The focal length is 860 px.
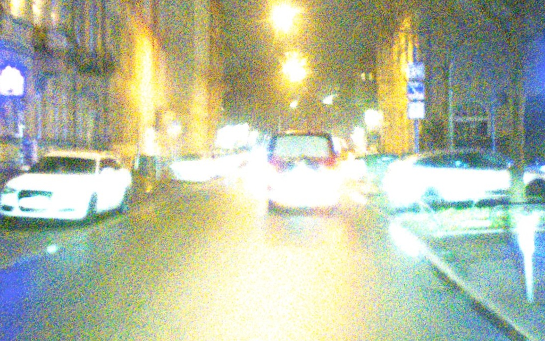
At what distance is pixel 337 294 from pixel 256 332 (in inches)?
84.6

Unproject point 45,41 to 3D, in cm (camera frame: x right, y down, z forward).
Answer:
(-799, -435, 3069)

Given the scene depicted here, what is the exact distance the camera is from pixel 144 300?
8.98 m

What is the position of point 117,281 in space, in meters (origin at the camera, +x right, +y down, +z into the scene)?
(-1.86, 1.28, 10.55)

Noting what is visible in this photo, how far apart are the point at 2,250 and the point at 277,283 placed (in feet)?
19.2

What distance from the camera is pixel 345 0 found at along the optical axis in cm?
1797

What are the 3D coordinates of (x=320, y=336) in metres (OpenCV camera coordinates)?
(0.40, 1.32, 7.20)

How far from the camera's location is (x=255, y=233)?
16333mm

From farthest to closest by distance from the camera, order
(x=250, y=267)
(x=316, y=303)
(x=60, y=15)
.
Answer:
(x=60, y=15), (x=250, y=267), (x=316, y=303)

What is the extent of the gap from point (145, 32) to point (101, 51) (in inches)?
438

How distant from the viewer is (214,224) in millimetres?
17839

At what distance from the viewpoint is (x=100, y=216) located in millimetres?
17909

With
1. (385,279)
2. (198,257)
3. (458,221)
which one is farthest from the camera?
(458,221)

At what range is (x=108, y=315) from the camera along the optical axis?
8.15 m

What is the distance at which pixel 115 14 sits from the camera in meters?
41.2

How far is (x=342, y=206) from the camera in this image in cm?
2090

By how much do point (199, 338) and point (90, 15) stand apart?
3140cm

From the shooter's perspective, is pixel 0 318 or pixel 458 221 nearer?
pixel 0 318

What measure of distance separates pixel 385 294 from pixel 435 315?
3.92 ft

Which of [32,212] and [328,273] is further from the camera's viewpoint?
[32,212]

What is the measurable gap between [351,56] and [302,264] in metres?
14.8

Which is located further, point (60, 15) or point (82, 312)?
point (60, 15)

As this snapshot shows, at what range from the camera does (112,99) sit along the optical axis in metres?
40.7
